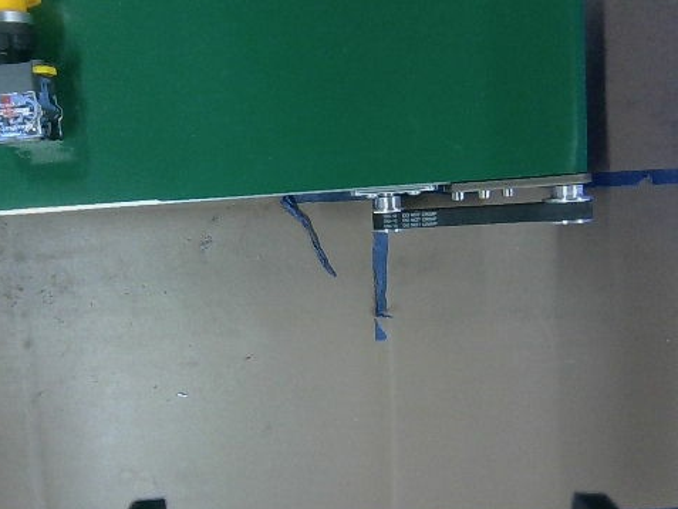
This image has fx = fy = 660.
| the spot at pixel 176,17 depth (from camera) | 14.3 inches |
| which farther the spot at pixel 161,40 vs the spot at pixel 12,374 | the spot at pixel 12,374 |
| the spot at pixel 410,43 z distance from camera | 14.5 inches |
